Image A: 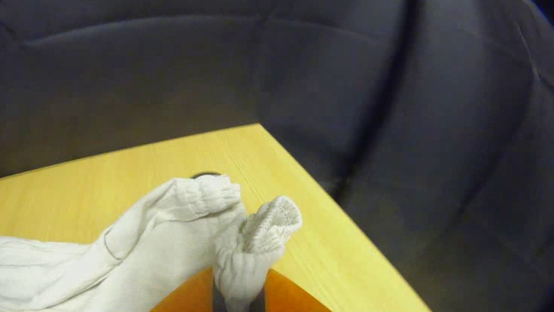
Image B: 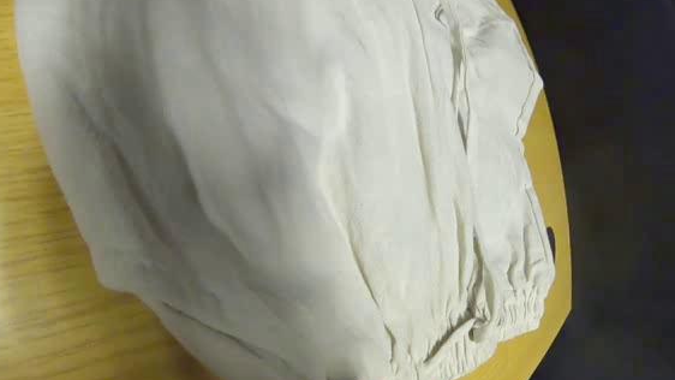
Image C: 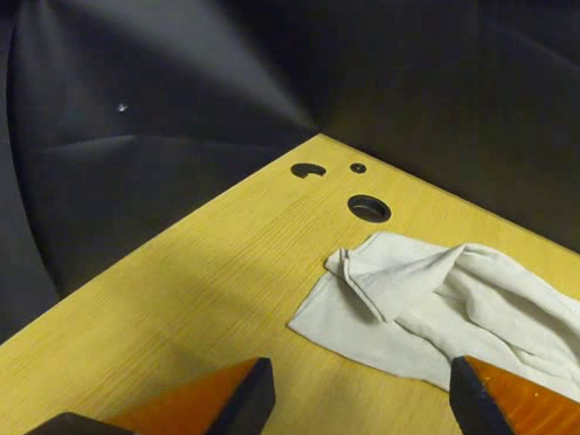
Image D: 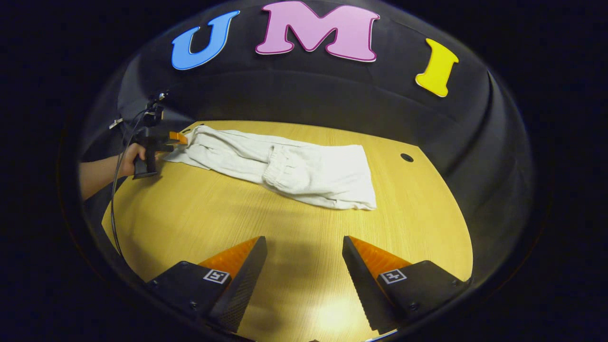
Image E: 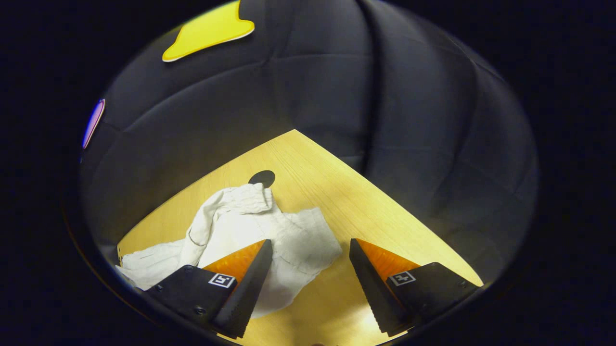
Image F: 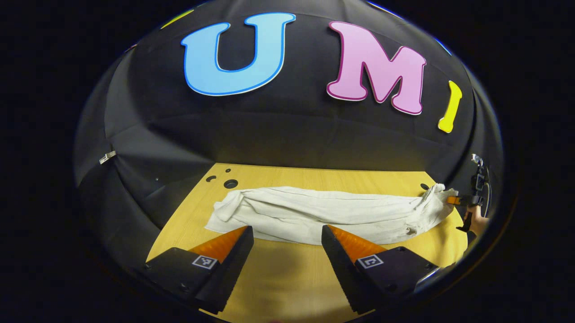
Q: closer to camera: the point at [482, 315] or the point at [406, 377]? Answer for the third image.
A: the point at [406, 377]
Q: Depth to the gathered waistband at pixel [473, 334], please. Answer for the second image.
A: 19.4 cm
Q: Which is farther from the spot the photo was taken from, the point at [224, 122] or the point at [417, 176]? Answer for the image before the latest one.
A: the point at [417, 176]
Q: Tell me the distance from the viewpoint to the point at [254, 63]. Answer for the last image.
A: 26.3 cm
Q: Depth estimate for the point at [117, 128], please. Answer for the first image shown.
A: 33.8 cm
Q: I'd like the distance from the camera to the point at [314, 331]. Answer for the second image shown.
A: 12.3 cm
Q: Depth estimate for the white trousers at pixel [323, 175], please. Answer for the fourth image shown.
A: 31.9 cm
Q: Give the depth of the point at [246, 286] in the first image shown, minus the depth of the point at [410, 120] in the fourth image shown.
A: -34.3 cm
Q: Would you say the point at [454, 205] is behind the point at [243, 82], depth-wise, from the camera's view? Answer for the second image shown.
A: yes
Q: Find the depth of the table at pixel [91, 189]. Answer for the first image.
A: 29.5 cm
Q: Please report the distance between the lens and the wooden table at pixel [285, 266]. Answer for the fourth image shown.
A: 19.8 cm
